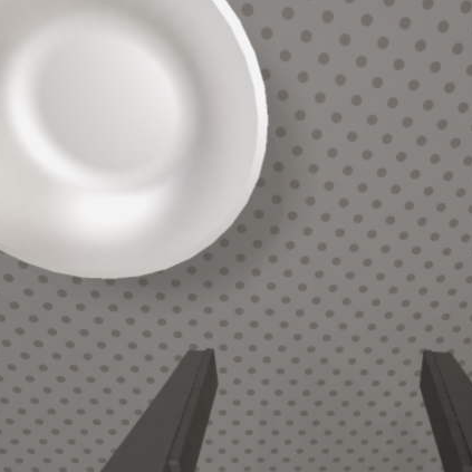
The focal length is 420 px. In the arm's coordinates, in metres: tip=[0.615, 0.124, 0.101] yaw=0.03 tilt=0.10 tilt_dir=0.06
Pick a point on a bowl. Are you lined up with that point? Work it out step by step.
Bowl: at (93, 102)
Where the gripper would land: (300, 245)
Gap right in the picture ≈ -0.078 m
Gap up in the picture ≈ 0.067 m
Picture right, in the arm's axes = (cos(yaw), sin(yaw)) = (cos(0.03), sin(0.03)) = (1.000, 0.030)
Picture up, in the arm's axes = (-sin(yaw), cos(yaw)) = (-0.030, 1.000)
Move = gap right × picture right + gap up × picture up = -0.078 × (1.000, 0.030) + 0.067 × (-0.030, 1.000) = (-0.080, 0.065) m
New position = tip + move = (0.615, 0.124) + (-0.080, 0.065) = (0.535, 0.189) m
Distance to move = √((-0.080)² + 0.065²) = 0.103 m
Lined up (within 0.02 m)? 0.103 ≥ 0.02, so no
